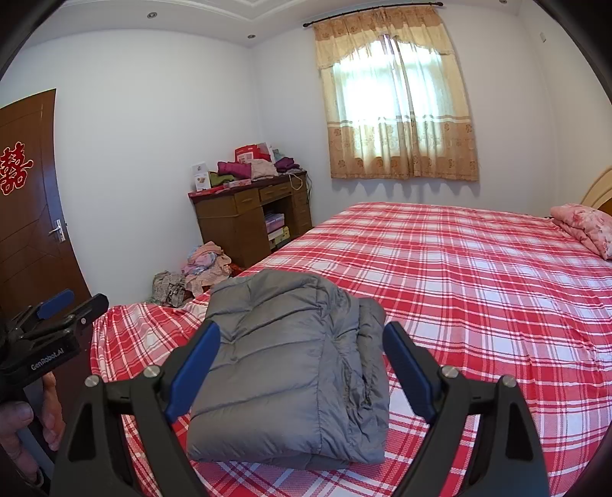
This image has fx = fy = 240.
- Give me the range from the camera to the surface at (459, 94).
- 51.5 inches
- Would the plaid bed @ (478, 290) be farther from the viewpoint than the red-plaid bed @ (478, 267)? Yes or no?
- no
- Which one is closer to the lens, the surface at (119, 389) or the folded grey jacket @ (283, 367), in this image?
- the surface at (119, 389)
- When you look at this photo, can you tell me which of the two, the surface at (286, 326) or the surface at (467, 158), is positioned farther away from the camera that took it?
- the surface at (467, 158)
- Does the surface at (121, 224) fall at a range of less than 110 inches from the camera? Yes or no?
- yes
